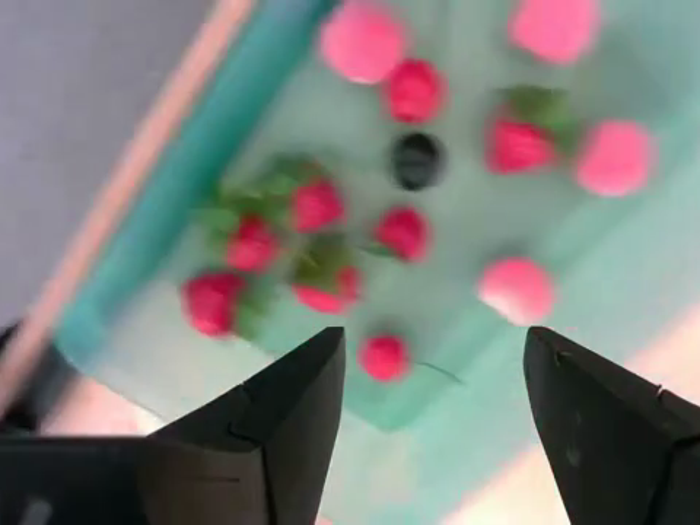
3D dist pixel <229, 295> to pixel <611, 314> ... 200 mm
depth reading for pixel <547, 114> ... 200 mm
pixel <411, 101> or pixel <229, 295> farther away ... pixel <229, 295>
